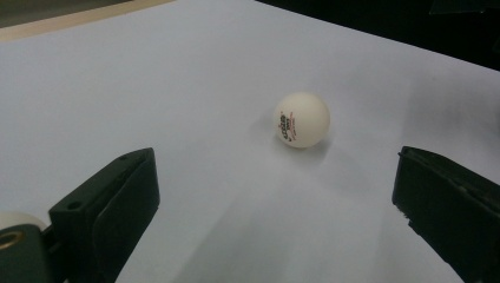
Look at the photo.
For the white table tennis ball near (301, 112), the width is 3.7 cm.
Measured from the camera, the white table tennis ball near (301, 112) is 16.7 cm away.
